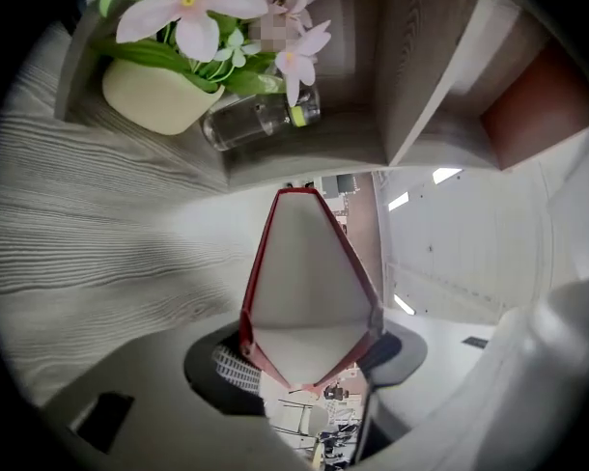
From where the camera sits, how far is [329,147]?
0.209 m

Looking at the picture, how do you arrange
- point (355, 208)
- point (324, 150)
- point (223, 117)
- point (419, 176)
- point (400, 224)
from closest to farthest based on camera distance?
point (223, 117) → point (324, 150) → point (419, 176) → point (400, 224) → point (355, 208)

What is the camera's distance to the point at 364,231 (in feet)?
15.565

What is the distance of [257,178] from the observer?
0.250m

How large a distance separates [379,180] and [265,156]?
568.2 cm

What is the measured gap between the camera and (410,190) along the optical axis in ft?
9.352

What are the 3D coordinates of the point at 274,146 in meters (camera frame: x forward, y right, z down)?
(0.235, -0.036, -0.160)

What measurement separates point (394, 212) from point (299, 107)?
4.890 meters

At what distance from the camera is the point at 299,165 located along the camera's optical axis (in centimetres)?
22.7

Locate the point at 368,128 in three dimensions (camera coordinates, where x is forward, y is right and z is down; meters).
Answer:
(0.187, 0.117, -0.172)

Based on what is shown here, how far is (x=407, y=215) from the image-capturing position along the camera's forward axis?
3.171 m

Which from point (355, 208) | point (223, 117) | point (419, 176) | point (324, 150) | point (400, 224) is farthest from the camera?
point (355, 208)

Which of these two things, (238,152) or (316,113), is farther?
(238,152)

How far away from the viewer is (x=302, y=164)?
8.88 inches

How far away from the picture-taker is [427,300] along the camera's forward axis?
2.316 m

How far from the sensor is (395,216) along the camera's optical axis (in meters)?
3.890

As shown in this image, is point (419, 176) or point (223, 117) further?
point (419, 176)

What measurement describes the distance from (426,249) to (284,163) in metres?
3.648

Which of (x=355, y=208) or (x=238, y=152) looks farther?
(x=355, y=208)

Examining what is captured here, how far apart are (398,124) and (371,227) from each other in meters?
5.236

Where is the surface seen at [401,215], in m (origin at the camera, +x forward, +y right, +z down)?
(3.528, 2.999, -0.557)

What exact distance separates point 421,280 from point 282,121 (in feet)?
13.123

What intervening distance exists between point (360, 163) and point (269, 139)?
0.164 metres
